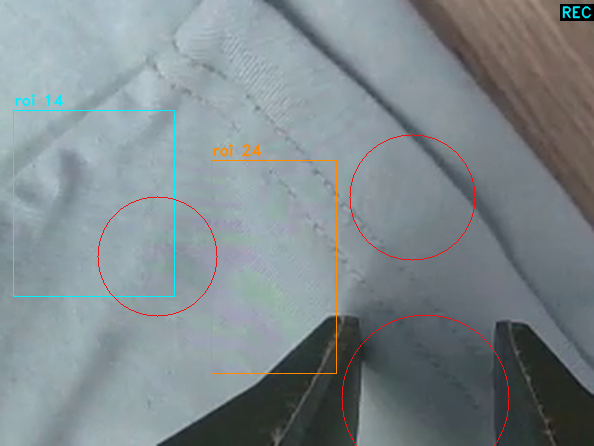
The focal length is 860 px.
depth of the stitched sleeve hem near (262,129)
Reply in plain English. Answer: The stitched sleeve hem near (262,129) appears at a camera distance of 15.7 cm.
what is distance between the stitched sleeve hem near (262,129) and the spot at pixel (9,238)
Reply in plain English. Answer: Between the stitched sleeve hem near (262,129) and the spot at pixel (9,238), the distance is 5.2 cm.
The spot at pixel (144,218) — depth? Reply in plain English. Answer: From the look of it, the spot at pixel (144,218) is 16.7 cm from the camera.
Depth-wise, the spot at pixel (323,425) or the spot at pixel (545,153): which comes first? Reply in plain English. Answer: Checking the spot at pixel (323,425) against the spot at pixel (545,153), the one with less depth is the spot at pixel (323,425).
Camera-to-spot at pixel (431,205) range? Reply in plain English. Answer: The distance from the camera to the spot at pixel (431,205) is 15.5 cm.
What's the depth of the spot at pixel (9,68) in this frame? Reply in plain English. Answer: The image puts the spot at pixel (9,68) at a depth of 17.0 cm.
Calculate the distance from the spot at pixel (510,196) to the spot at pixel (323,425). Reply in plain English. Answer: Between the spot at pixel (510,196) and the spot at pixel (323,425), the distance is 7.1 cm.
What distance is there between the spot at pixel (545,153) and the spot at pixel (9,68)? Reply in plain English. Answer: As the crow flies, the spot at pixel (545,153) to the spot at pixel (9,68) is 10.1 cm.
